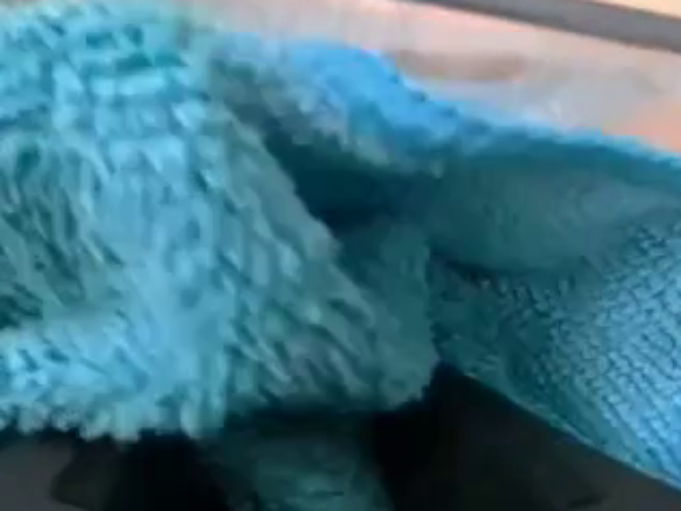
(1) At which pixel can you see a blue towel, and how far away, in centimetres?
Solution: x=183, y=226, 7.0 cm
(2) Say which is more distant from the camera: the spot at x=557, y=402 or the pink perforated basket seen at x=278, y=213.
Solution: Not in the image.
